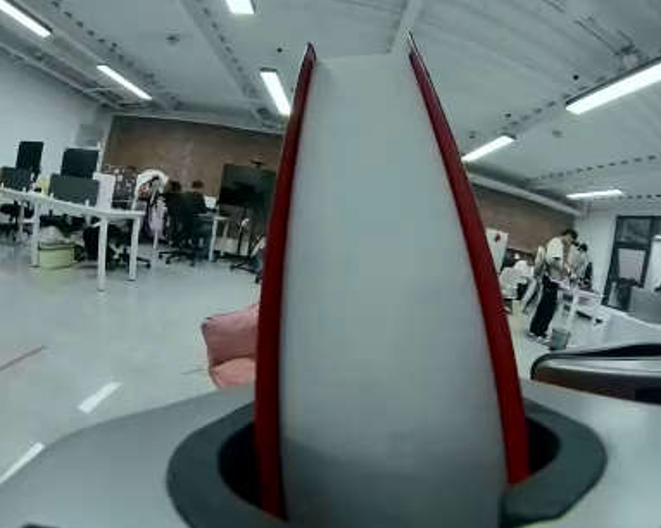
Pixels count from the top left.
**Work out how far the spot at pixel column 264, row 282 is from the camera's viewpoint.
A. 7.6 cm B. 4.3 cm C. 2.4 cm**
A.

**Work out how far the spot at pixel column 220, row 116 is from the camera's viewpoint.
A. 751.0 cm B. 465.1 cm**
B.

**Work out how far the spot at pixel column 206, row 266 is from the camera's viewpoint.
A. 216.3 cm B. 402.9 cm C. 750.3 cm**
B.

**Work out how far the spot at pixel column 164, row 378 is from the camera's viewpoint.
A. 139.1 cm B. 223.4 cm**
A.

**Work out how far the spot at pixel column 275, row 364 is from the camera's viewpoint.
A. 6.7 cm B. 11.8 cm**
A.

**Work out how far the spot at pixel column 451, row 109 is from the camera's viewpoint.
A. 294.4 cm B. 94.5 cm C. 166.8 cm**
A.

